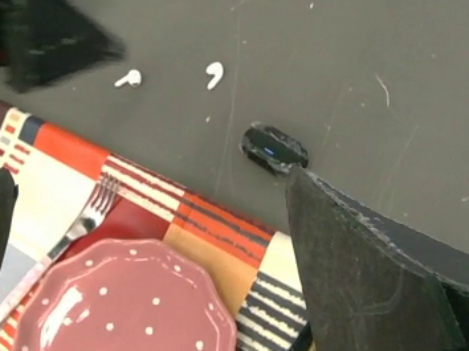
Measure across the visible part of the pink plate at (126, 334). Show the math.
Real span ~ 19.2 cm
Edges: (17, 330), (235, 330)
Apparent span = 235 - 17 = 218 px
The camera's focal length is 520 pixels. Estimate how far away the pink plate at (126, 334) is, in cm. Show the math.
Distance = focal length * real span / apparent span = 520 * 19.2 / 218 = 45.8 cm
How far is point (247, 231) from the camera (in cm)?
46.3
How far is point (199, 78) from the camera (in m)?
0.583
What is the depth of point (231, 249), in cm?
46.3
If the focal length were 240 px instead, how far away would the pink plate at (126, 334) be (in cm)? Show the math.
Distance = focal length * real span / apparent span = 240 * 19.2 / 218 = 21.1 cm
